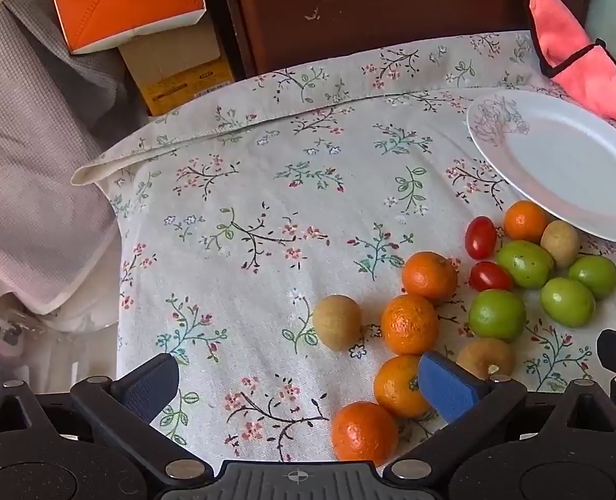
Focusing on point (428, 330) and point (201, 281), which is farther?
point (201, 281)

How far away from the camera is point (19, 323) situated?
559 millimetres

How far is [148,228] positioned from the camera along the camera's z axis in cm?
28.2

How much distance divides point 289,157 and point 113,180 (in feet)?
0.673

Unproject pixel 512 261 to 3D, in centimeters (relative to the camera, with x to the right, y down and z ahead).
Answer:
(12.1, 0.6, 20.6)

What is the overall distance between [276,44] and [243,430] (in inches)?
13.08

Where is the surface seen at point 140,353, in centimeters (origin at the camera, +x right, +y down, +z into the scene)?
(-10.6, 6.5, 22.2)

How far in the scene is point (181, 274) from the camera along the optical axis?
252 mm

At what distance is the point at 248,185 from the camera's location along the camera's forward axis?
293 millimetres

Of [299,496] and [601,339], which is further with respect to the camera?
[601,339]

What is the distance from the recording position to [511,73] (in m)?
0.351

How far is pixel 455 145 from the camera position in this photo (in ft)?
0.960

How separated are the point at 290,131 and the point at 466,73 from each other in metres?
0.199

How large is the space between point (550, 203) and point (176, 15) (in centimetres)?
40.5

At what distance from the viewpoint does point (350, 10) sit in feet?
1.051

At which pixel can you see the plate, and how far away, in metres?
[573, 166], 0.265 metres

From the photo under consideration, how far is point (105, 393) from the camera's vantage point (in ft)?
0.277

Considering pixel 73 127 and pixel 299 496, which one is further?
pixel 73 127
